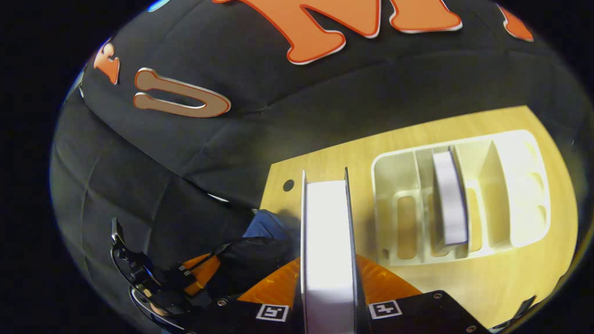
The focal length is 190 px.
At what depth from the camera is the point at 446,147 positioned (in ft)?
0.823

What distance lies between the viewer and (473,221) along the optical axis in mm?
259

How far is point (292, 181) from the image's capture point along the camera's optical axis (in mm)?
724

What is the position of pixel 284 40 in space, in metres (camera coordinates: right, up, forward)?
(-0.032, 0.251, 0.251)

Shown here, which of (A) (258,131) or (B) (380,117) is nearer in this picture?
(B) (380,117)

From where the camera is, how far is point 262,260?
1.200 ft

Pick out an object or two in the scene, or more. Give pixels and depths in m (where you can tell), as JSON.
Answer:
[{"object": "book", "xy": [327, 254], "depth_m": 0.113}, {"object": "shelf", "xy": [524, 195]}]

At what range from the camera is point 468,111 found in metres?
0.340

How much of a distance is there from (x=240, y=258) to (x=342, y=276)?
1.071 ft

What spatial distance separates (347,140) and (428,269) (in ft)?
1.711

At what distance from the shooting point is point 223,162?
0.736m

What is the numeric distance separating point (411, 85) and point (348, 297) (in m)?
0.442

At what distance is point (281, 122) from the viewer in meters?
0.523

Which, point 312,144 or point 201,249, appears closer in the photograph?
point 312,144

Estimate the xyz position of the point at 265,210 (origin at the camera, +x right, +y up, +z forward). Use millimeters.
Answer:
(-101, -154, 561)

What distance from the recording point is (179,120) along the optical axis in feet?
1.561

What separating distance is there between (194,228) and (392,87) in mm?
995

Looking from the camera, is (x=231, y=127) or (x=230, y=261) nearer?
(x=230, y=261)
